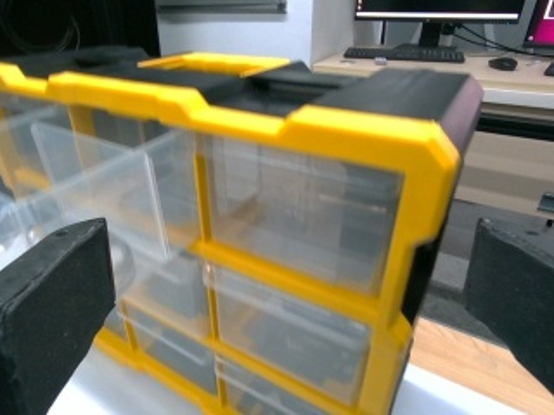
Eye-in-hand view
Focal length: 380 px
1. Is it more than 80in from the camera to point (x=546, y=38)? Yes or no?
no
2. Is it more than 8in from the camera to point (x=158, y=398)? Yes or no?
yes
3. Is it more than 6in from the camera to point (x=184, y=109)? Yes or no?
yes
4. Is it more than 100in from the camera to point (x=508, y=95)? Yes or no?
no
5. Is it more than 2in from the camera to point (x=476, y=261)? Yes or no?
yes
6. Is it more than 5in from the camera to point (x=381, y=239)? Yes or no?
yes
